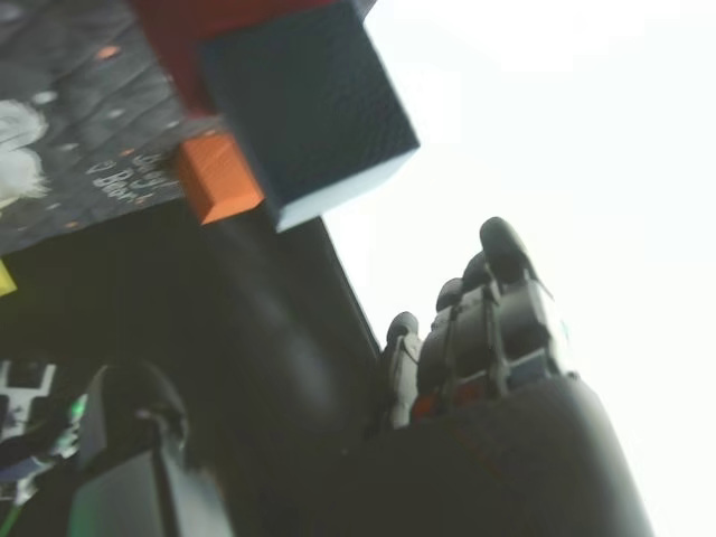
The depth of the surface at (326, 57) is 106mm.
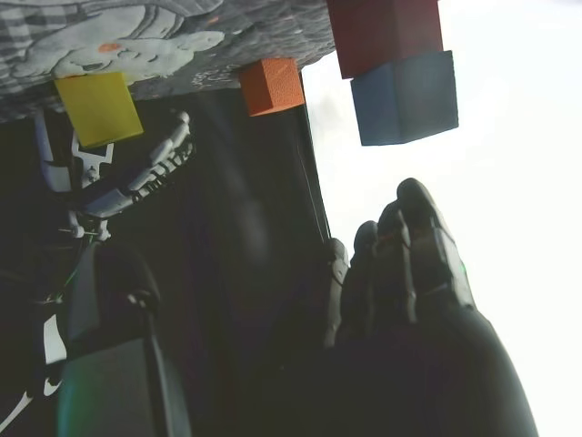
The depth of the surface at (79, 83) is 258mm.
